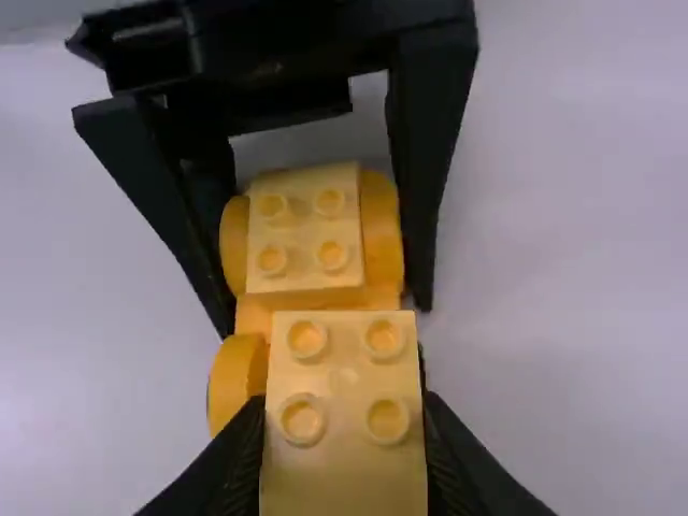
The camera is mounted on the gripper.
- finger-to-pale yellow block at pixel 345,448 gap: 0.6 inches
